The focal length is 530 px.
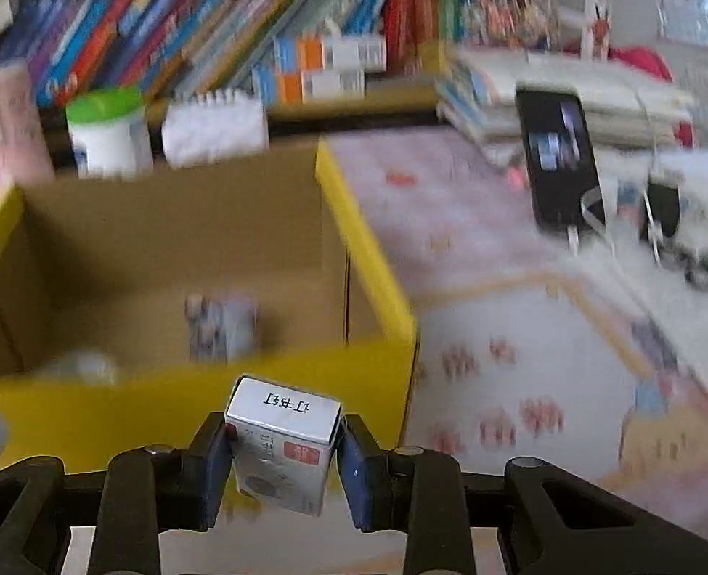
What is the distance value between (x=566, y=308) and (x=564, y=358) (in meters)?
0.060

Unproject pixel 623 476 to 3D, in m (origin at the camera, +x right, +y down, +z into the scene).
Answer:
(0.179, 0.119, 0.308)

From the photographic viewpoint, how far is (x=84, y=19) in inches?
23.92

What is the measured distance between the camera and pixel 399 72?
779mm

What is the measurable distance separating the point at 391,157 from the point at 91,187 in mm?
394

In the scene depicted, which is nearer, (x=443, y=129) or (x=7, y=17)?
(x=7, y=17)

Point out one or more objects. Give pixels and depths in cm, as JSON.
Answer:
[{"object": "small white staple box", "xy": [284, 441], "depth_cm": 12.2}, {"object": "phone", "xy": [558, 154], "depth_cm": 52.1}]

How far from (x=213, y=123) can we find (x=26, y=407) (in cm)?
47.5

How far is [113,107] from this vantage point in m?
0.546

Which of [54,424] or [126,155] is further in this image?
[126,155]

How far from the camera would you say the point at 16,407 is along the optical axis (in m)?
0.202

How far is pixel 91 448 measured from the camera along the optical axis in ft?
0.749

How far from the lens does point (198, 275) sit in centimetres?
43.7

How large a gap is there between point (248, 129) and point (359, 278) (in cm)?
37.3

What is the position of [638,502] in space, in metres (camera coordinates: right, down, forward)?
(0.185, 0.132, 0.293)

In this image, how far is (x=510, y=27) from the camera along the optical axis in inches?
28.53

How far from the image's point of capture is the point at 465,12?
72.8 cm

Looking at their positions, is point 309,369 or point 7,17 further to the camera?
point 7,17
